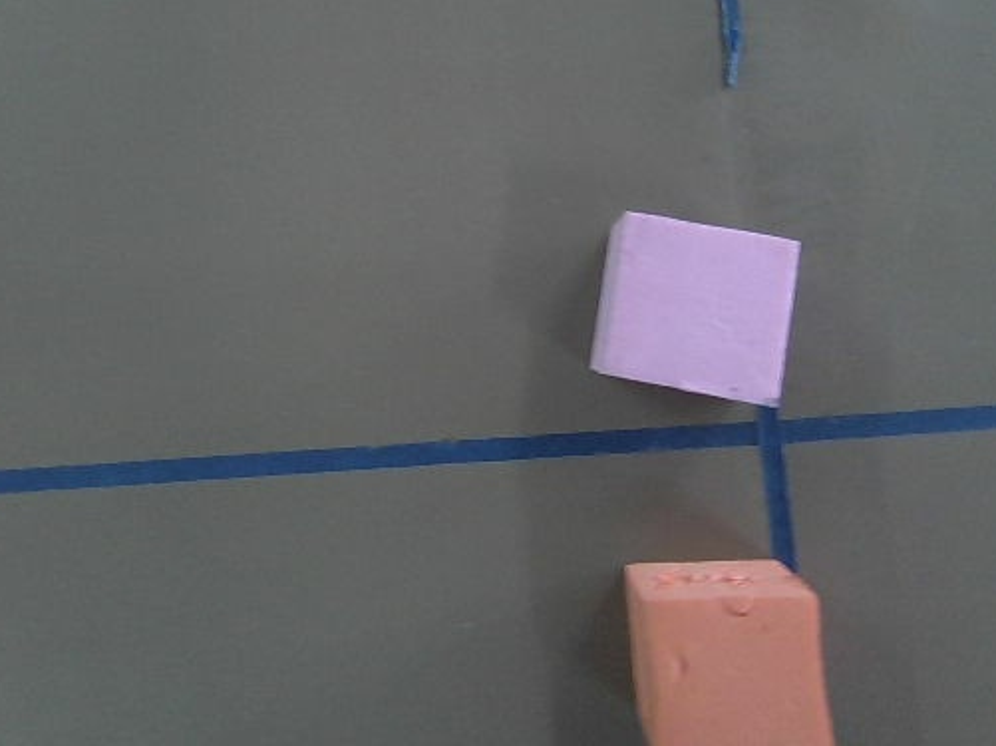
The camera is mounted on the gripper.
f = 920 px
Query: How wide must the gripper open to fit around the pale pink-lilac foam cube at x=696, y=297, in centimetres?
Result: approximately 6.8 centimetres
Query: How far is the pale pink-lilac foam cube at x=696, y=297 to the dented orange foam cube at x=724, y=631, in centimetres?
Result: approximately 11.4 centimetres
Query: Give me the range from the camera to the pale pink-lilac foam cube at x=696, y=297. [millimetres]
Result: approximately 329 millimetres
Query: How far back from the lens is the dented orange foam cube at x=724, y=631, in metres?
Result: approximately 0.310 metres
